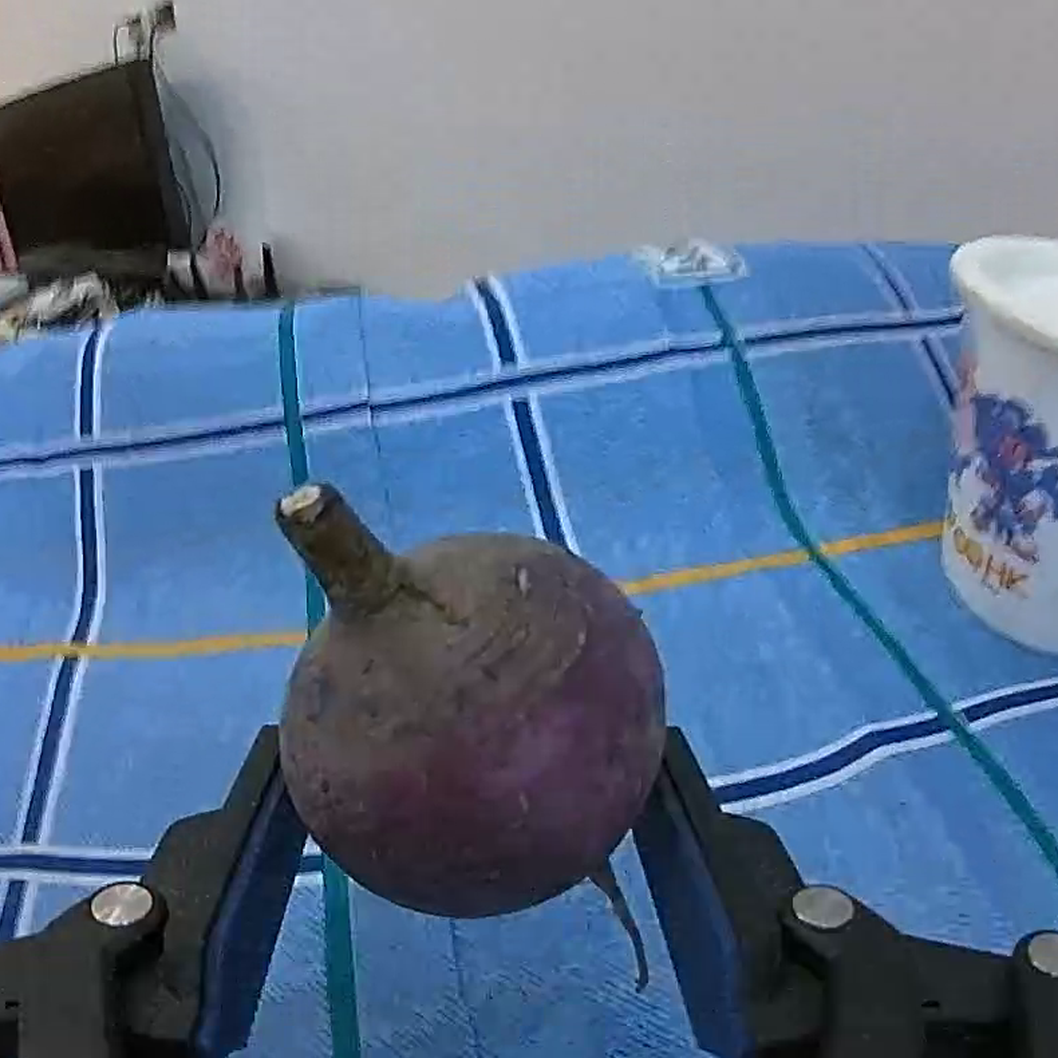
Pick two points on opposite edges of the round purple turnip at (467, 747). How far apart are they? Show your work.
Actual size ≈ 4.6 cm
Endpoints: (463, 917), (472, 535)
Size in the image = sqrt((472 - 463)^2 + (917 - 535)^2) = 382 px
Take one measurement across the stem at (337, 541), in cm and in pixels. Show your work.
Actual size ≈ 1.6 cm
Endpoints: (301, 486), (381, 607)
Size in the image = sqrt((381 - 301)^2 + (607 - 486)^2) = 145 px
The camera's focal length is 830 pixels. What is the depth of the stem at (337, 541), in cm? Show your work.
Depth = focal length * actual size / size in the image = 830 * 1.6 / 145 = 9.2 cm
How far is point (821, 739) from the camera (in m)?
0.183
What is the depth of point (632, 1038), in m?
0.132
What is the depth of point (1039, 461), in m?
0.169
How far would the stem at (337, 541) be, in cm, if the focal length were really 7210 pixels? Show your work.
Depth = focal length * actual size / size in the image = 7210 * 1.6 / 145 = 79.6 cm
